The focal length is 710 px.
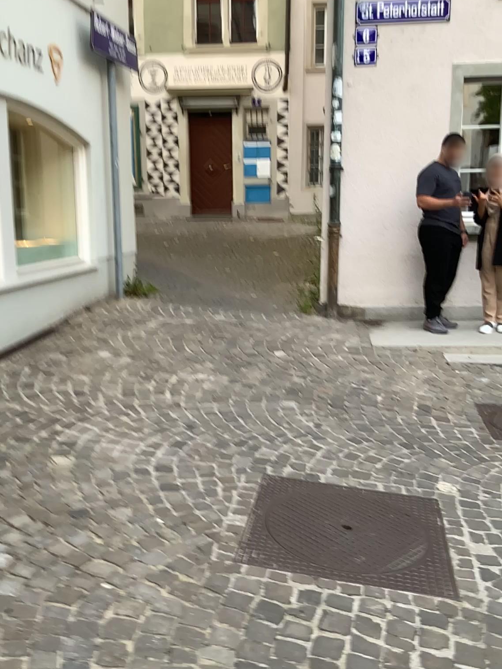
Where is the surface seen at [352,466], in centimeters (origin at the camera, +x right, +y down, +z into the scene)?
(51, 67, 362)

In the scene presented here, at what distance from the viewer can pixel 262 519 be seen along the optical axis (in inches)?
119

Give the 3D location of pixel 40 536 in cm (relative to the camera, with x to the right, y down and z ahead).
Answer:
(-82, 78, 273)

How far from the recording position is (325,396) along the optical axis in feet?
15.1

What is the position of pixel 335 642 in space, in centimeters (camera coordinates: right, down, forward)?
(27, 99, 229)

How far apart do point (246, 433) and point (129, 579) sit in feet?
4.94

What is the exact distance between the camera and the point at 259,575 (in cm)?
259

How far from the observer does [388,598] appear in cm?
252

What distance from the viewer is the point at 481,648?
233cm

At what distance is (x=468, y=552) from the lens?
113 inches

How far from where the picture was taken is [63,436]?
12.1 ft

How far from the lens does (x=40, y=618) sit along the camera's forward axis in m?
2.25

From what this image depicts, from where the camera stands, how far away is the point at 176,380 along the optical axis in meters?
4.73

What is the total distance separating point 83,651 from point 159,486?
1135 millimetres

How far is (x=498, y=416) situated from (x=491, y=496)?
3.88ft
